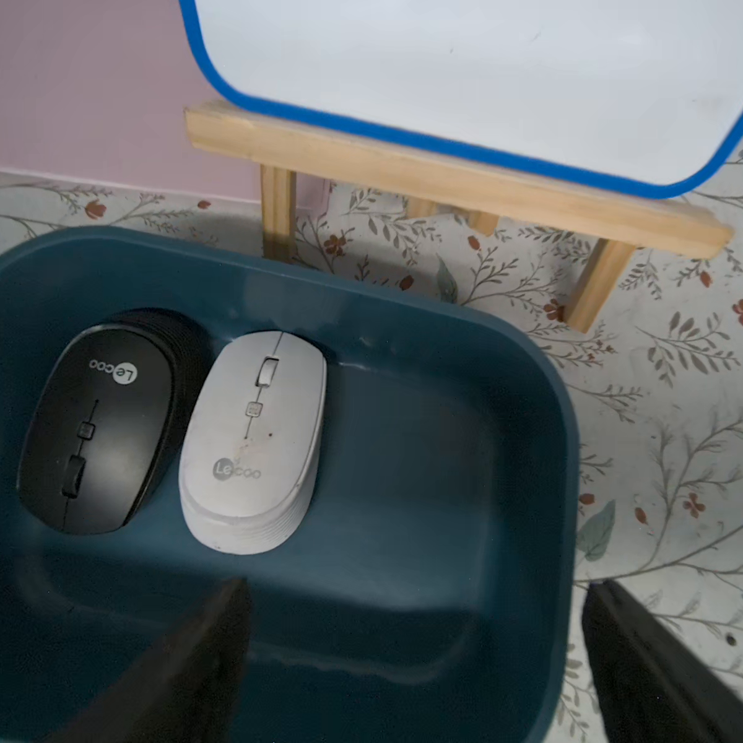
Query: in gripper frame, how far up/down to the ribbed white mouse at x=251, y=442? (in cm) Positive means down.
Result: 2.5
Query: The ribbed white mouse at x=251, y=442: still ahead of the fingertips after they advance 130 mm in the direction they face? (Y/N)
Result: N
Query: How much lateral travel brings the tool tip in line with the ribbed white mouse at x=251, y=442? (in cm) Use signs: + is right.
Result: -7.7
